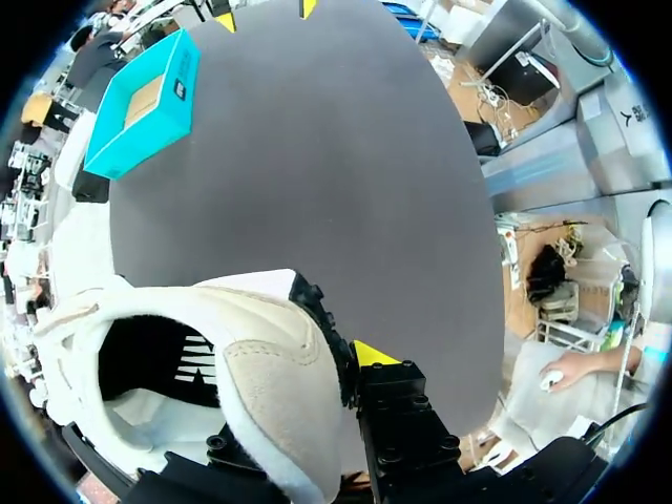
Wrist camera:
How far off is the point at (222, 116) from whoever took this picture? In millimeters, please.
Roughly 383 mm.
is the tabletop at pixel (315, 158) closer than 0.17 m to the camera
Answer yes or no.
No.
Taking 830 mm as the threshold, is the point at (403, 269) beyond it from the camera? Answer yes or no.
No.
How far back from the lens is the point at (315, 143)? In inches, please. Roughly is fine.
Roughly 16 in.
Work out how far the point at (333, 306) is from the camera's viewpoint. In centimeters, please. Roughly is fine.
Estimated at 41 cm.
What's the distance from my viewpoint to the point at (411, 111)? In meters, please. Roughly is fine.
Approximately 0.40 m.
